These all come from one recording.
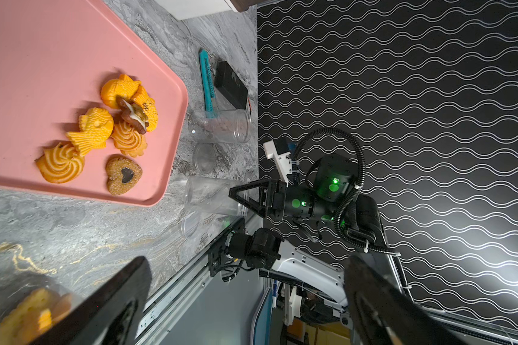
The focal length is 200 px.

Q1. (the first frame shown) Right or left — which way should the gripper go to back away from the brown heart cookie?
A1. right

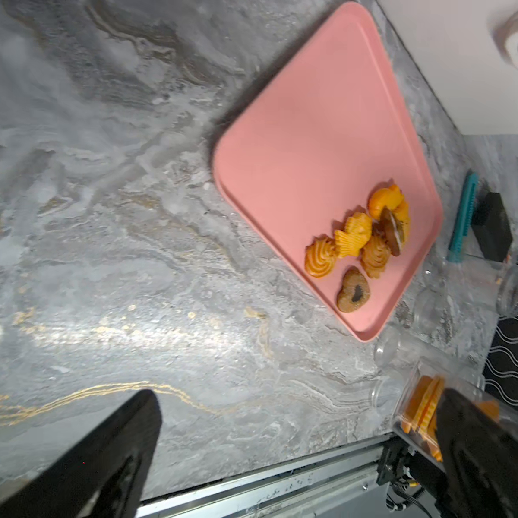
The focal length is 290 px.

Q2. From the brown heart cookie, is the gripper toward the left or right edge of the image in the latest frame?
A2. left

